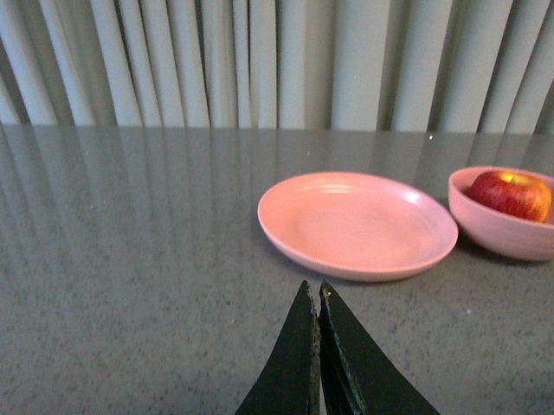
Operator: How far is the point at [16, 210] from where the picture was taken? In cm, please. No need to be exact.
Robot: 39
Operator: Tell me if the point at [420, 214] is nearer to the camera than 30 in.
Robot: Yes
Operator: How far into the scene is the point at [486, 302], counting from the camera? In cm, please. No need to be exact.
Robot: 27
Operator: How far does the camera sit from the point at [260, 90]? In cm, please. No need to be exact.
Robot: 69
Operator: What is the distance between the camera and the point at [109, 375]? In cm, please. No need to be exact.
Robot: 21
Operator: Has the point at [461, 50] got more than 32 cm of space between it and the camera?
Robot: Yes
